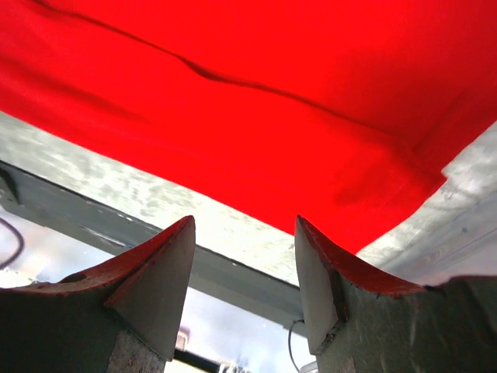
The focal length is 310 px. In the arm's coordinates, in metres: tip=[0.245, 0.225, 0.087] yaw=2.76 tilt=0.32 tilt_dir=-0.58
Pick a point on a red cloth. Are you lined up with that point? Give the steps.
Red cloth: at (327, 110)
Spot straight below the gripper: (282, 135)
Error right in the picture ≈ 0.026 m
Error up in the picture ≈ 0.022 m
Picture right, in the arm's axes = (cos(yaw), sin(yaw)) = (cos(2.76), sin(2.76)) = (-0.928, 0.372)
Picture up, in the arm's axes = (-sin(yaw), cos(yaw)) = (-0.372, -0.928)
Move = error right × picture right + error up × picture up = 0.026 × (-0.928, 0.372) + 0.022 × (-0.372, -0.928) = (-0.032, -0.011) m
New position = tip + move = (0.245, 0.225) + (-0.032, -0.011) = (0.213, 0.214) m
Distance to move = √((-0.032)² + (-0.011)²) = 0.034 m
Lined up (within 0.02 m)? 0.034 ≥ 0.02, so no
